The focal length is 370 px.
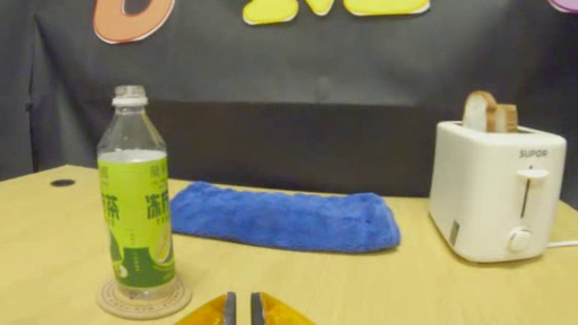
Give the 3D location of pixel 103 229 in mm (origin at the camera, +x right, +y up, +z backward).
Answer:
(-253, -110, -443)

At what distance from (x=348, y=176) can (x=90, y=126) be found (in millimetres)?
661

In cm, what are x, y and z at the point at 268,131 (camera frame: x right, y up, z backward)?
(-3.8, 6.5, -66.3)

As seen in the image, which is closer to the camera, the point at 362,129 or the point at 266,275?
the point at 266,275

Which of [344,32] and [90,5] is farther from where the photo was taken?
[90,5]

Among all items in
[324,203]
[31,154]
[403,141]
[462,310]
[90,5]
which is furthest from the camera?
[31,154]

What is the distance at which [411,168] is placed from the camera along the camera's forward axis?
59.1cm

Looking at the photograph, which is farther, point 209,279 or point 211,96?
point 211,96

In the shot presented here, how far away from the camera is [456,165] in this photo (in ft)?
1.365

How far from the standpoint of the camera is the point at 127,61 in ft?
2.503

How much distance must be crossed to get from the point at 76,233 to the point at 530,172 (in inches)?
21.96

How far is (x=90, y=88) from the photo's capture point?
0.808 meters

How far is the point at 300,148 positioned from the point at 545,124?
0.447 metres

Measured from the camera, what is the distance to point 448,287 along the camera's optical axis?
0.320 m

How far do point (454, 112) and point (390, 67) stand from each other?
5.40 inches

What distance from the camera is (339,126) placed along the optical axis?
2.023ft

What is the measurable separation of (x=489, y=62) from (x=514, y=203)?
29.8 cm

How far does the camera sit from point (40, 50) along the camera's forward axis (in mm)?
853

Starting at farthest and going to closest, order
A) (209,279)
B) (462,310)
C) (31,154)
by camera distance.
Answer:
(31,154) > (209,279) > (462,310)

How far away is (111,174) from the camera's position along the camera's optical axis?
242mm

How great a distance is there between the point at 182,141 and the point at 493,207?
1.978ft

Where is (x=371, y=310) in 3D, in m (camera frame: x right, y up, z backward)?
(0.076, -0.150, -0.290)

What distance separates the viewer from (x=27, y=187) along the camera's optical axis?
0.612m
